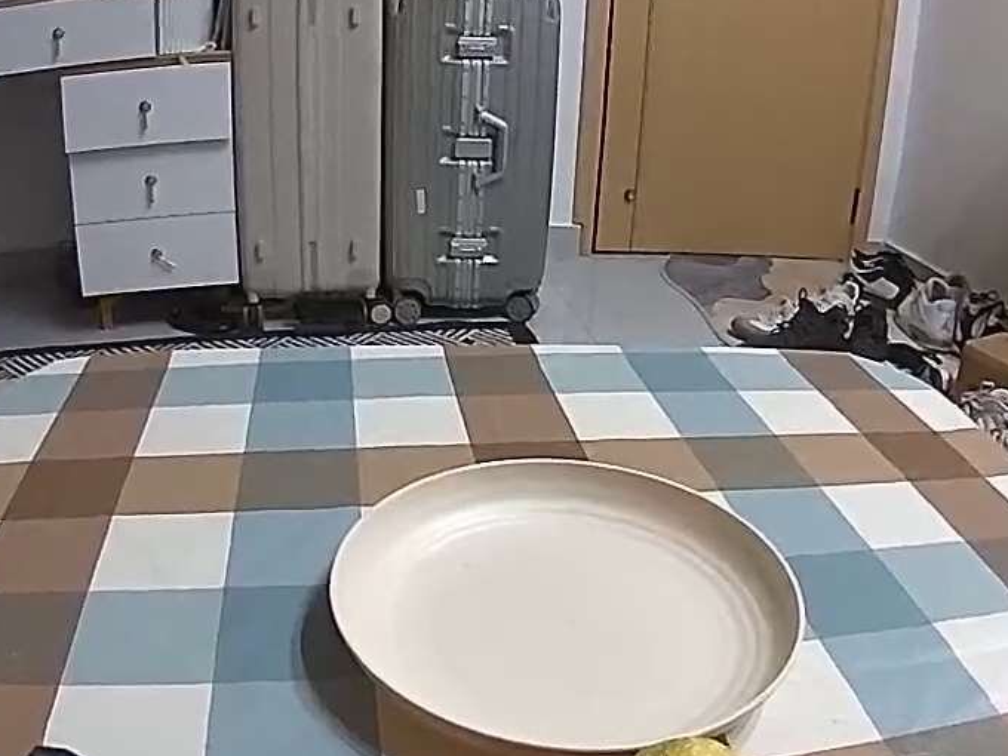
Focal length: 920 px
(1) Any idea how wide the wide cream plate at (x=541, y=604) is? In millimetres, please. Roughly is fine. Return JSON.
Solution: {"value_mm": 198}
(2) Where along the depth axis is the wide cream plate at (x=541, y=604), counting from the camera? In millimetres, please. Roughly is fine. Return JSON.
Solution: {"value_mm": 402}
